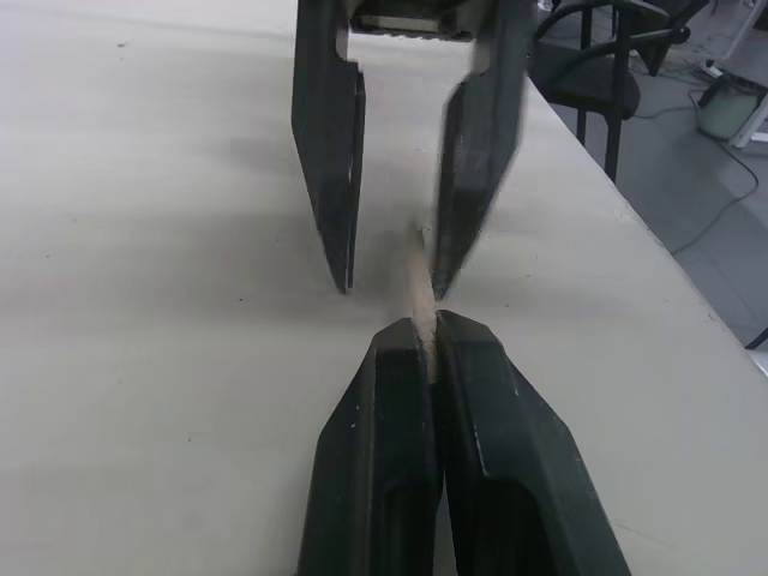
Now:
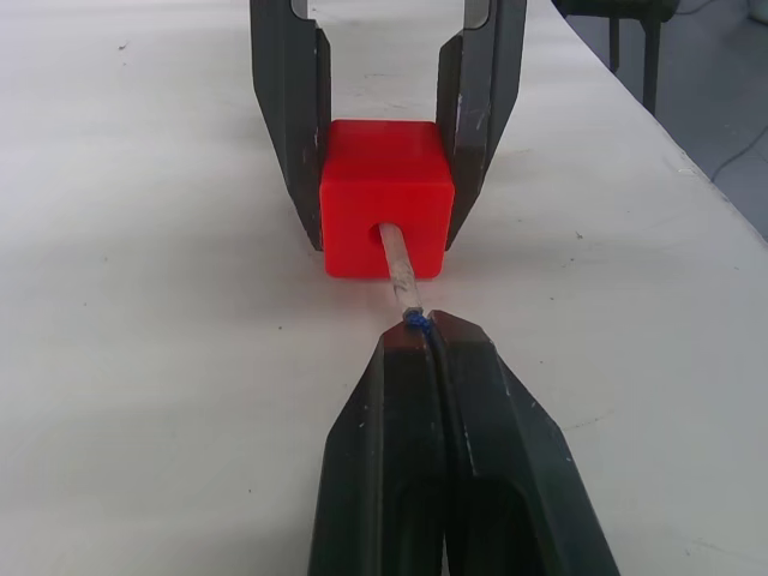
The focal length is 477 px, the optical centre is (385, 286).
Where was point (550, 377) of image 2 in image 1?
hidden
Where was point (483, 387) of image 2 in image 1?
on the gripper
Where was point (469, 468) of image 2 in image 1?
on the gripper
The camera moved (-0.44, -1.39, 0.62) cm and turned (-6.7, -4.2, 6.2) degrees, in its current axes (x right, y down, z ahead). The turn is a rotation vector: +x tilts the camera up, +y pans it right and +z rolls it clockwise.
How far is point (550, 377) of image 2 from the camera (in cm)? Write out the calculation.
In image 1: hidden, so can't triangulate
Estimated depth ≈ 10.1 cm
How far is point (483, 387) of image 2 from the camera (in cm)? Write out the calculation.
In image 1: it moves with the camera, so can't triangulate
Estimated depth ≈ 6.7 cm
